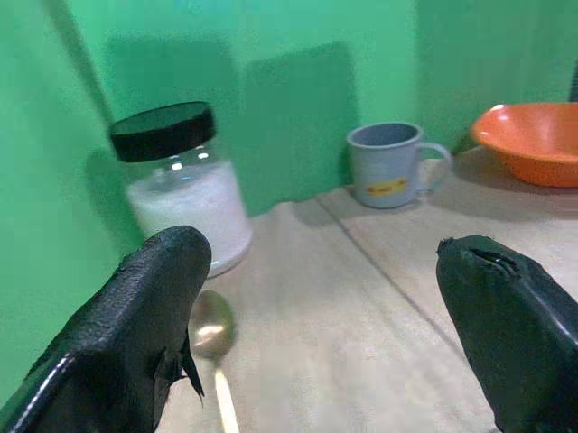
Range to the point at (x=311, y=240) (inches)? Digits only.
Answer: 15.9
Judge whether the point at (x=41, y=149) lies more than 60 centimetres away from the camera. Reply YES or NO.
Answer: NO
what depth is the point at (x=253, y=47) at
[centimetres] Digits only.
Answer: 39.0
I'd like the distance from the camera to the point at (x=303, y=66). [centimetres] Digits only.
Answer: 41.2
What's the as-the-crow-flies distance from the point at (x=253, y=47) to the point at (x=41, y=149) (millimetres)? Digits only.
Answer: 228
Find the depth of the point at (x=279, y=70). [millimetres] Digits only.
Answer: 408
